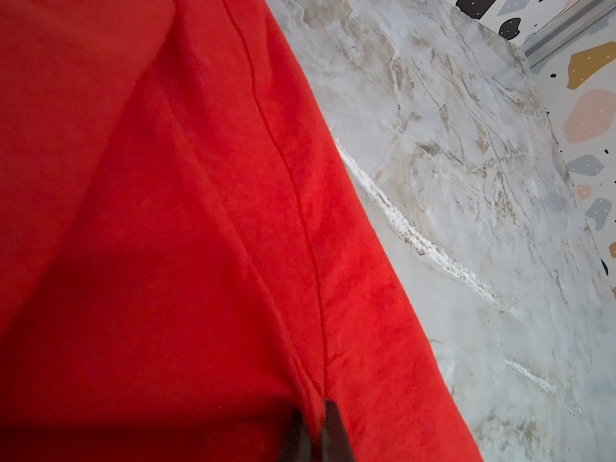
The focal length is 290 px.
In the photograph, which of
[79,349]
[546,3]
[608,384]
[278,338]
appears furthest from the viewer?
[546,3]

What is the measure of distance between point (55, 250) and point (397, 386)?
0.112 metres

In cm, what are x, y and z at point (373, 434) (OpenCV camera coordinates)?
(2.3, 6.7, 9.6)

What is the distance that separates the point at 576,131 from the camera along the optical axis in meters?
0.394

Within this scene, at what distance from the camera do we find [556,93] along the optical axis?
40.5 centimetres

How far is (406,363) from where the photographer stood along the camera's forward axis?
0.369 ft

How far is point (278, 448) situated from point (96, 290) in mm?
61

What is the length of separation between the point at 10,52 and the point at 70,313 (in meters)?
0.057

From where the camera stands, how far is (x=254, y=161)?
10.4 centimetres

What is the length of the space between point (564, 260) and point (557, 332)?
0.282 ft

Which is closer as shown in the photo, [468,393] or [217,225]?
[217,225]

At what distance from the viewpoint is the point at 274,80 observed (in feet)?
0.400

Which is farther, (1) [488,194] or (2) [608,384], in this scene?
(2) [608,384]

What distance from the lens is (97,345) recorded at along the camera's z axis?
0.066 meters

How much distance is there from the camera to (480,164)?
0.731ft

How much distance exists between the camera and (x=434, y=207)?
0.171 metres

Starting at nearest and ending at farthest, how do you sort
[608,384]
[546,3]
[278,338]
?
[278,338], [608,384], [546,3]

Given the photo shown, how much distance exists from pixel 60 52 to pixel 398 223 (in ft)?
0.442

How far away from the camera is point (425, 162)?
0.179 meters

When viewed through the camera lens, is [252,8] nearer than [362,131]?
Yes

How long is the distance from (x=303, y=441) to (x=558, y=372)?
0.232 m

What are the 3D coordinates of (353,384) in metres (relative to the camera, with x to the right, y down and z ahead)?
(0.016, 0.051, 0.099)

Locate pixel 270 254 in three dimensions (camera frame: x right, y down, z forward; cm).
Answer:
(-1.2, 0.8, 9.7)
